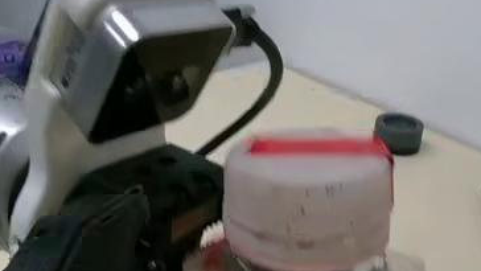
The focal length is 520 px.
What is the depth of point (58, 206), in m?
0.152
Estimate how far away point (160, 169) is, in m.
0.162
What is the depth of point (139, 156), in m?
0.166
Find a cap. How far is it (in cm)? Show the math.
Location: (307, 194)
Endpoints: (224, 199), (393, 205)
Size in the image = √((393 − 224)² + (205 − 199)²) = 169 px
True size ≈ 3.5 cm
Depth = focal length × true size ÷ size in the image = 520 × 3.5 ÷ 169 = 10.8 cm
